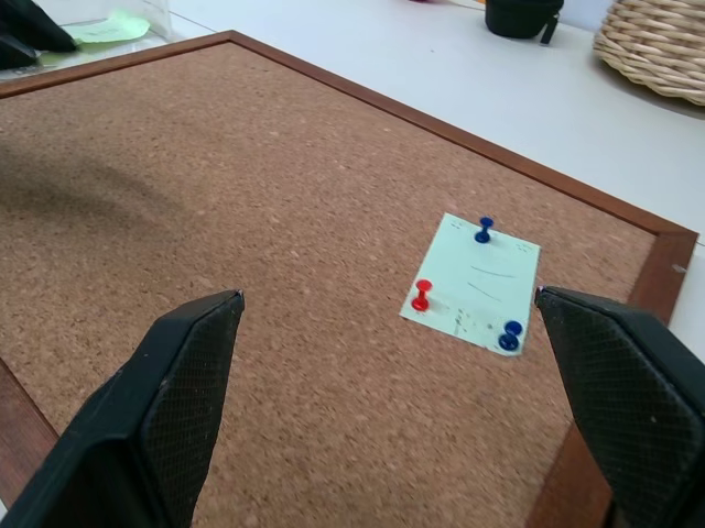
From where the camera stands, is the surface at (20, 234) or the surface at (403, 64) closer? Closer: the surface at (20, 234)
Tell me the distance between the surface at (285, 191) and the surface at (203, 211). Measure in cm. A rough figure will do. The distance is about 4 centimeters.
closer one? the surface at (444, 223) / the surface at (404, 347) Closer: the surface at (404, 347)
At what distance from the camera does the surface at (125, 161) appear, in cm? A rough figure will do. 23 centimeters from the camera.
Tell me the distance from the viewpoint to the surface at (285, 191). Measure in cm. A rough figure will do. 23 centimeters, roughly.
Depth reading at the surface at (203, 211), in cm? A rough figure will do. I'd say 21 centimeters.
